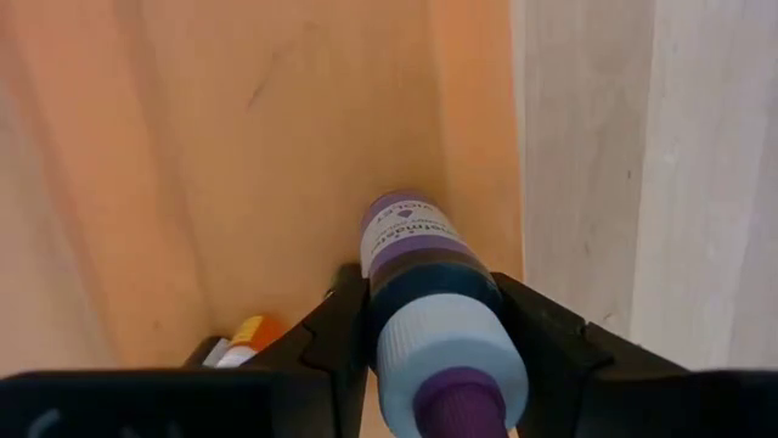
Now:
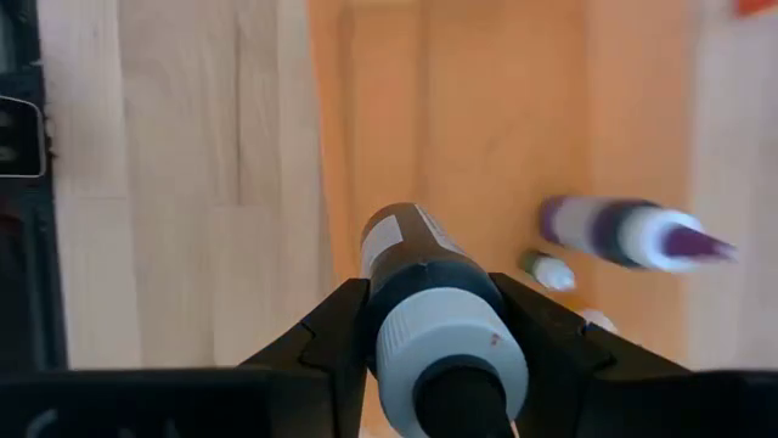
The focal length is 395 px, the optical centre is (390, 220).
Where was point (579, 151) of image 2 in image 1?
[428, 91]
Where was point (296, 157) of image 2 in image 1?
out of view
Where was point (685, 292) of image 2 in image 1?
[637, 311]
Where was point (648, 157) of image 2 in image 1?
[564, 88]
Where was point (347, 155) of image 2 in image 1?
[32, 141]
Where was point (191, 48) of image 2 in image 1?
out of view
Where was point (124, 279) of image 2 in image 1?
out of view
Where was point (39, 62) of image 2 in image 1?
out of view
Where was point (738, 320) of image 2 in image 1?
[731, 347]
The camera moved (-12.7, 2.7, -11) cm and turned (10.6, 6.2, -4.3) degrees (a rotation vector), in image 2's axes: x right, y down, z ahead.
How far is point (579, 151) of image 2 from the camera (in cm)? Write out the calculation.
Match in image 1: (428, 91)
Lens distortion: small
Without the rotation = (428, 91) rotated by (-10.6, -6.2, 4.3) degrees = (391, 170)
Parallax in x = 391 − 579 = -188 px
Pixels from centre = 391 − 390 = 1 px
Depth = (focal length × move right − pixels from centre × move ahead) / parallax = (395 × (-12.7) − 1 × (-11)) / (-188) = (-5016.5 − (-11)) / (-188) = -5005.5 / (-188) = 26.6 cm
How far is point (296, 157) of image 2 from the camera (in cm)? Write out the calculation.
Match in image 1: out of view, so can't triangulate
Estimated depth ≈ 24.9 cm
